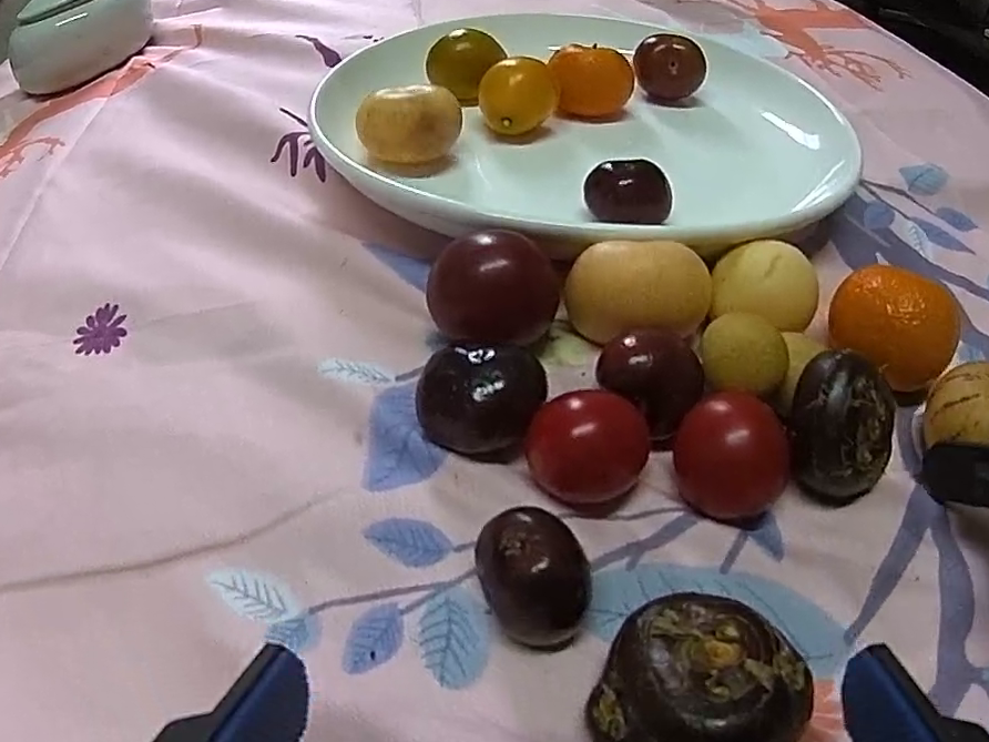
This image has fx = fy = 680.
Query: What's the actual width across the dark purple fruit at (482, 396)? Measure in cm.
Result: 3.5 centimeters
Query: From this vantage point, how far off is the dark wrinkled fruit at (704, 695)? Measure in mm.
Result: 129 millimeters
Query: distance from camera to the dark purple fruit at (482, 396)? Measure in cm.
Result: 17.8 centimeters
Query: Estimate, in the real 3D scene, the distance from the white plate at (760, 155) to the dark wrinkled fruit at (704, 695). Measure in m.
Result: 0.278 meters
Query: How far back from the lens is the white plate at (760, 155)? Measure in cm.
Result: 31.1 centimeters
